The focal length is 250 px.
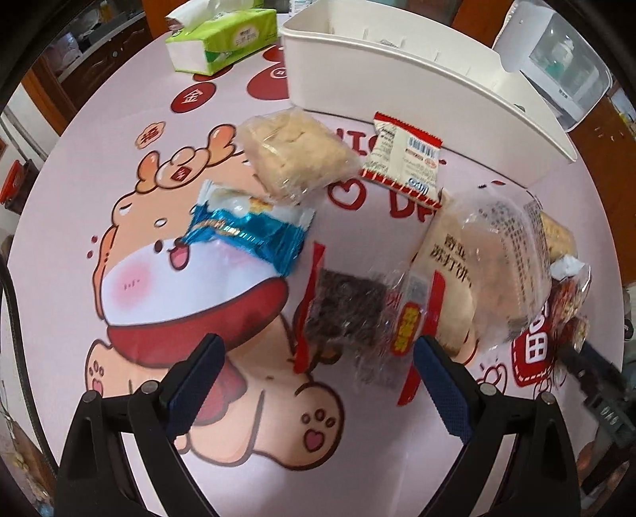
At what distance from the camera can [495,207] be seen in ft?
0.401

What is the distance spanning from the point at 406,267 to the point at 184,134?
0.231 meters

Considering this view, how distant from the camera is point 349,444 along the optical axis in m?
0.128

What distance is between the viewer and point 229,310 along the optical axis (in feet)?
0.481

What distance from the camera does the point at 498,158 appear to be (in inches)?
7.11

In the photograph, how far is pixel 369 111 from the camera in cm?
18.3

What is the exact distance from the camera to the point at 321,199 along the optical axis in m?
0.173

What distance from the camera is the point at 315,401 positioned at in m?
0.135

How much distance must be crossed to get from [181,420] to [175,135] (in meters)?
0.238

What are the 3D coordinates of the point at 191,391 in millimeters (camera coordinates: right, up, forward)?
(-46, -45, 74)

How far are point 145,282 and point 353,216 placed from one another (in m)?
0.159

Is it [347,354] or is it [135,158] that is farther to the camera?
[135,158]

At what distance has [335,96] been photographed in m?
0.173

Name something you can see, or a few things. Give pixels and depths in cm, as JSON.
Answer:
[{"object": "dark snack packet", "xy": [346, 314], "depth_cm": 13.0}, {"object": "white bin", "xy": [398, 84], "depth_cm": 14.4}]

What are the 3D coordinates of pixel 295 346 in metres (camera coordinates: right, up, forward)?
(-0.012, -0.047, 0.144)

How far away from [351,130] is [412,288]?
0.494 feet

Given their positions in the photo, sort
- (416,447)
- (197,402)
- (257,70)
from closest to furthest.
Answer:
(197,402)
(416,447)
(257,70)

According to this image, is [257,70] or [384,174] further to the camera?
[257,70]
